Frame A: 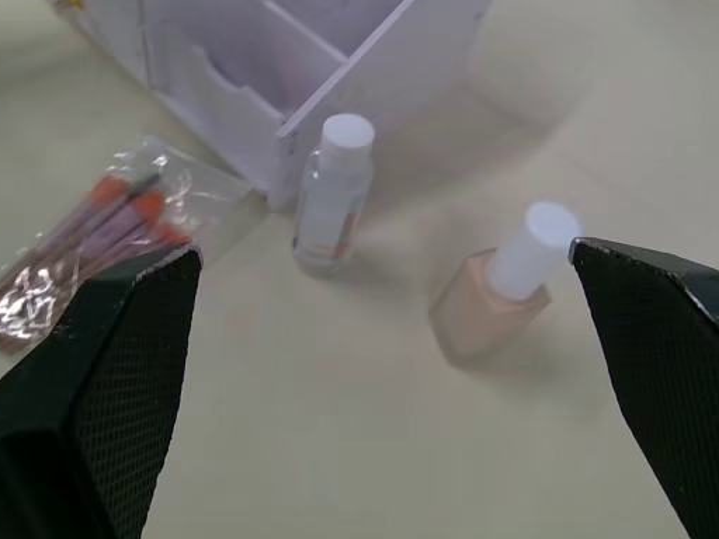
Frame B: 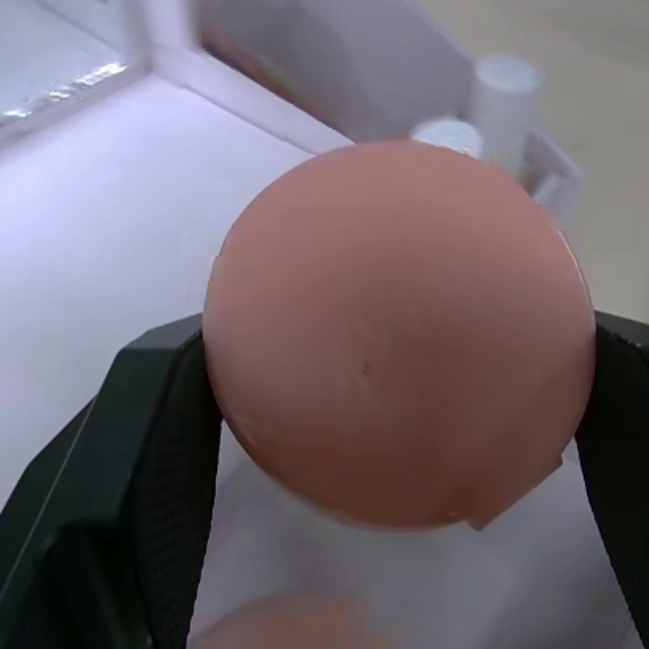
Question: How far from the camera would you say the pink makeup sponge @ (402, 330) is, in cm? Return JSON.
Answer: {"answer_cm": 8.3}

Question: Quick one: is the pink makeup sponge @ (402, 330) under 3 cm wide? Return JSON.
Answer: {"answer": false}

